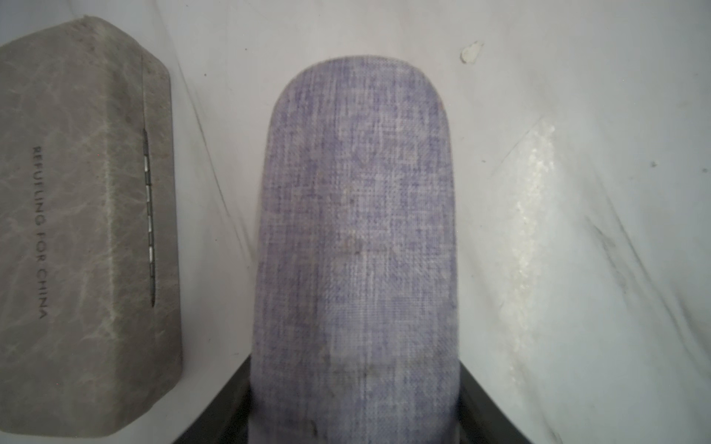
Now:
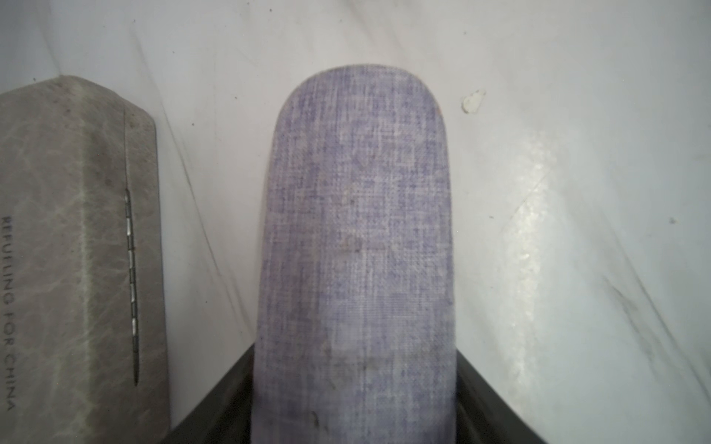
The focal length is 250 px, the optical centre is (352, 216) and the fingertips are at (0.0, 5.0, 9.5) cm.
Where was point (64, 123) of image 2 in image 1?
[89, 60]
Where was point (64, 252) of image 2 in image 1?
[90, 178]
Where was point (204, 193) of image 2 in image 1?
[215, 140]
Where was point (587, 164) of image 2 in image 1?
[576, 112]
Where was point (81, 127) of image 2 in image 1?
[104, 64]
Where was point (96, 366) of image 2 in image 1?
[119, 281]
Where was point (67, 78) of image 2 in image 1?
[91, 19]
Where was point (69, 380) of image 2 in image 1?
[95, 290]
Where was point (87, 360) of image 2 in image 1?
[111, 274]
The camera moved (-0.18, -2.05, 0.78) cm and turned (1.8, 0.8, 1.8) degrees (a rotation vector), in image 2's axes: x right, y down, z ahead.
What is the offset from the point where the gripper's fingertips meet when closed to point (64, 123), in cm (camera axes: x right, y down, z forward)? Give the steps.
Match in image 1: (89, 60)
Lens distortion: small
With the camera's turn undone = (89, 60) rotated by (-1.8, -0.8, -1.8) degrees = (82, 77)
Disparity in y = 77 − 123 = -46 px
Pixels from centre = 77 − 216 = -139 px
Depth = (focal length × move down − pixels from centre × move ahead) ÷ disparity = (250 × (-2.05) − (-139) × 0.78) ÷ (-46) = (-512.5 − (-108.42)) ÷ (-46) = -404.08 ÷ (-46) = 8.8 cm
Right of the camera ≈ -10.2 cm
Down from the camera ≈ -3.1 cm
From the fingertips = (right, down, depth) − fingertips = (-10.2, -3.1, 8.8) − (0.0, 5.0, 9.5) = (-10.2, -8.1, -0.7) cm
Would the fingertips close on that exact spot? no
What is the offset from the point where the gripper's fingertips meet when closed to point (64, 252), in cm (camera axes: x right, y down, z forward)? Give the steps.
Match in image 1: (90, 178)
Lens distortion: small
With the camera's turn undone = (90, 178) rotated by (-1.8, -0.8, -1.8) degrees = (83, 194)
Disparity in y = 194 − 252 = -58 px
Pixels from centre = 194 − 216 = -22 px
Depth = (focal length × move down − pixels from centre × move ahead) ÷ disparity = (250 × (-2.05) − (-22) × 0.78) ÷ (-58) = (-512.5 − (-17.16)) ÷ (-58) = -495.34 ÷ (-58) = 8.5 cm
Right of the camera = (x − centre x) × depth ÷ focal length = (64 − 352) × 8.5 ÷ 250 = -9.8 cm
Down from the camera = (y − centre y) × depth ÷ focal length = (252 − 216) × 8.5 ÷ 250 = 1.2 cm
From the fingertips = (right, down, depth) − fingertips = (-9.8, 1.2, 8.5) − (0.0, 5.0, 9.5) = (-9.8, -3.8, -1.0) cm
Would the fingertips close on that exact spot? no
